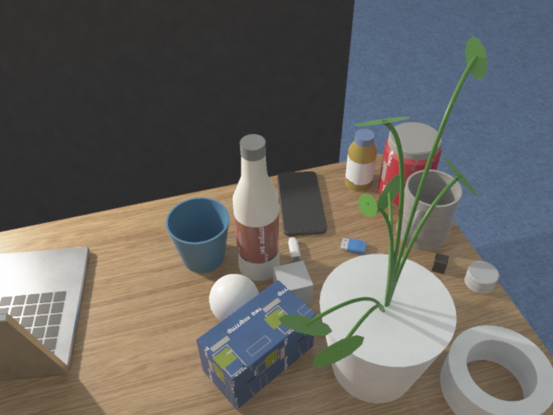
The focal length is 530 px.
how far the cup at (199, 228) from point (266, 78)
A. 37.5 inches
B. 18.0 inches

B

How far does the camera sit from the block at (440, 263)?
A. 20.5 inches
B. 30.0 inches
C. 44.0 inches

B

If I drew a straight line from the ball at (230, 295) to the block at (440, 263), how long would it be?
A. 2.7 inches
B. 11.9 inches
C. 5.7 inches
D. 25.0 inches

B

Order the plug at (353, 245) and the ball at (230, 295) by distance to the camera: which is closest?
A. the ball
B. the plug

A

between the cup at (199, 228) and point (388, 304) which is further from camera
A. the cup at (199, 228)
B. point (388, 304)

A

Of point (453, 199) and point (80, 44), which sits deeper in the scene?
A. point (80, 44)
B. point (453, 199)

A

